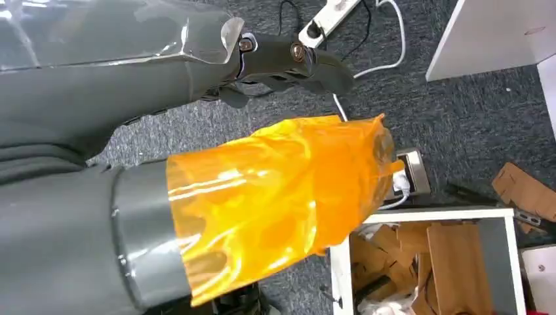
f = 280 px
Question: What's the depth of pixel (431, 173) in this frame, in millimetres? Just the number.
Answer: 696

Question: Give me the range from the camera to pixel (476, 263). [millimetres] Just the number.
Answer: 624

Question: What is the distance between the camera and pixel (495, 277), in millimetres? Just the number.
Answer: 604

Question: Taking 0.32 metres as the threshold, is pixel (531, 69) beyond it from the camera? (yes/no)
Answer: Yes.

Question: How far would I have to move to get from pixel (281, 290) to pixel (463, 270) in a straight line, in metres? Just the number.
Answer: 0.417

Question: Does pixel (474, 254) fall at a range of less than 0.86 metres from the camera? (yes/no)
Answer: Yes.

